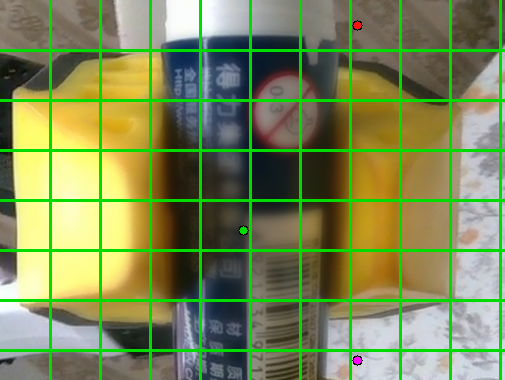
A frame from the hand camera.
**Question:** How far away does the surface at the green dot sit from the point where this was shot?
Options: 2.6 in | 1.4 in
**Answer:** 2.6 in

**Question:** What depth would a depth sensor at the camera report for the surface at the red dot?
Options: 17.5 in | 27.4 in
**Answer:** 27.4 in

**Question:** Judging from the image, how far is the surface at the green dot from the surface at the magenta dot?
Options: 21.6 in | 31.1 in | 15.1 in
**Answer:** 21.6 in

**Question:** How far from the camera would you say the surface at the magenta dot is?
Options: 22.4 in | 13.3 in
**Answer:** 22.4 in

